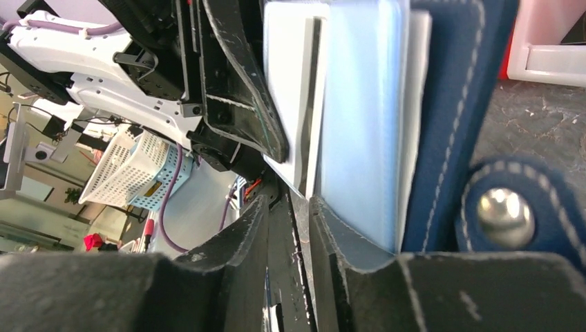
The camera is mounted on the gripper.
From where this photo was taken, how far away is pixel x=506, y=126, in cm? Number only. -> 27.9
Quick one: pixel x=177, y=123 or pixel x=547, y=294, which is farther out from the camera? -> pixel x=177, y=123
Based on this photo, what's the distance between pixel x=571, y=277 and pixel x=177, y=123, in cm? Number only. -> 47.3
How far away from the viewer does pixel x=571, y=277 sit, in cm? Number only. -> 3.3
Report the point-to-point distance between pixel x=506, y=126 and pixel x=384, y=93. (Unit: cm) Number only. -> 25.2
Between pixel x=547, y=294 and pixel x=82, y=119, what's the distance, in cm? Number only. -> 92.3
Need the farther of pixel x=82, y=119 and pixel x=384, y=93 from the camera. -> pixel x=82, y=119
